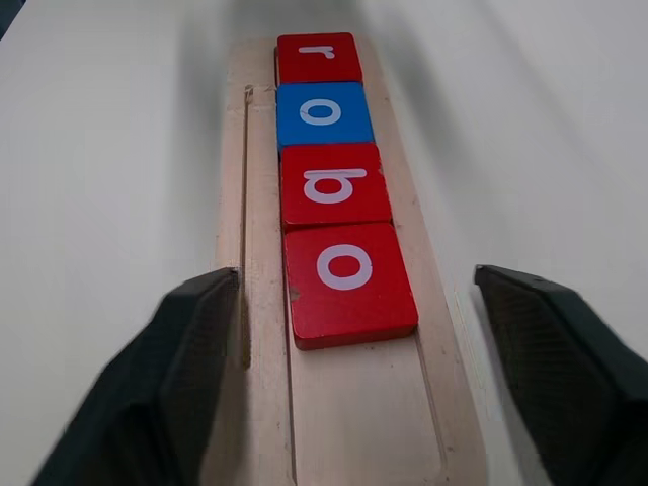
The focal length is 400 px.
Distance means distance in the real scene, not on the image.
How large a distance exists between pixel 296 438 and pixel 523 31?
7.98 inches

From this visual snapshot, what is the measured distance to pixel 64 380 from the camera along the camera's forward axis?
102 mm

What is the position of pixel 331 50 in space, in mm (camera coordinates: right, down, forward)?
(4, -76, 155)

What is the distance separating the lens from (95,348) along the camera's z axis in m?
0.106

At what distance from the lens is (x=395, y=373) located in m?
0.099

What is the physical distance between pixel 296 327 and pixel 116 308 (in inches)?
2.14

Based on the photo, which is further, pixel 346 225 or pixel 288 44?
pixel 288 44

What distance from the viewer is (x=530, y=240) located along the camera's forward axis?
0.127 meters

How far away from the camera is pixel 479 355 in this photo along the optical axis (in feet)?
0.348

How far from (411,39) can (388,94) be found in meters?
0.048

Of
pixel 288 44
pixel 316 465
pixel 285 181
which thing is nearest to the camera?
pixel 316 465

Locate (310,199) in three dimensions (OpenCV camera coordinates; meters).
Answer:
(-0.003, -0.013, 0.116)

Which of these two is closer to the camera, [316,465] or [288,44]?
[316,465]

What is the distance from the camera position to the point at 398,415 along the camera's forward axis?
0.094m

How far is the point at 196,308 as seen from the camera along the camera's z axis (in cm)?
7.4

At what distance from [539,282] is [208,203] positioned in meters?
0.098

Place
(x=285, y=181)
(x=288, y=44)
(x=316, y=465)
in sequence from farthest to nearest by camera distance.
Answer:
1. (x=288, y=44)
2. (x=285, y=181)
3. (x=316, y=465)

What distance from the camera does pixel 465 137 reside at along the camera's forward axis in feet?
0.495

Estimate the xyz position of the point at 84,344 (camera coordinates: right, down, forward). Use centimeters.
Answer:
(-6.4, 2.8, 10.7)

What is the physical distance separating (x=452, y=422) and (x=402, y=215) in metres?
0.059

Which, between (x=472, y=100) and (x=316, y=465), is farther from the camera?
(x=472, y=100)

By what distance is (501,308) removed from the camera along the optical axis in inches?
3.62

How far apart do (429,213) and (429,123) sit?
4.3 centimetres
